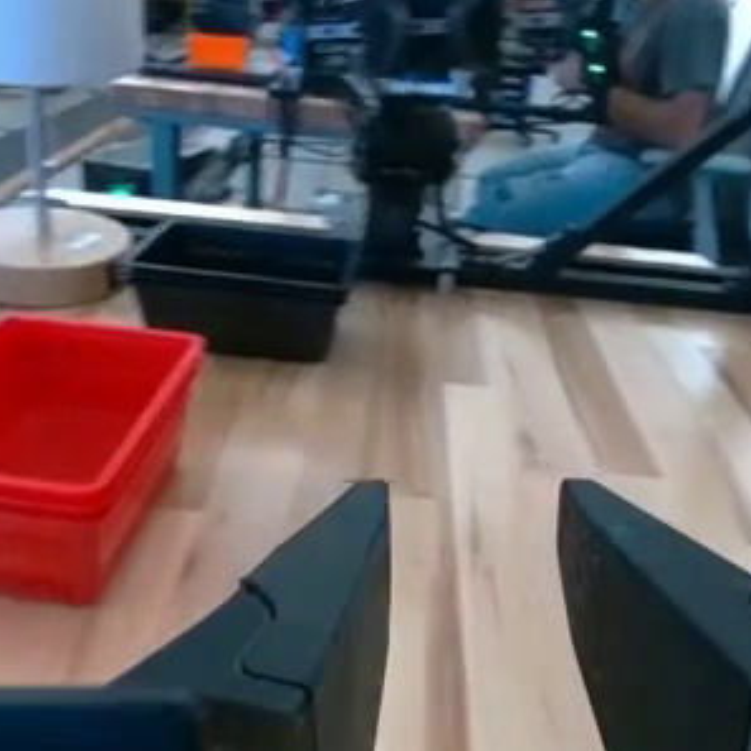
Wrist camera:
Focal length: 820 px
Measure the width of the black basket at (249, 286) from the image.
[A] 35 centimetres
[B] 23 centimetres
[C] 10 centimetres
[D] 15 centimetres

D

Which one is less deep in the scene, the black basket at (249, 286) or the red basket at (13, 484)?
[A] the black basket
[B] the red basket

B

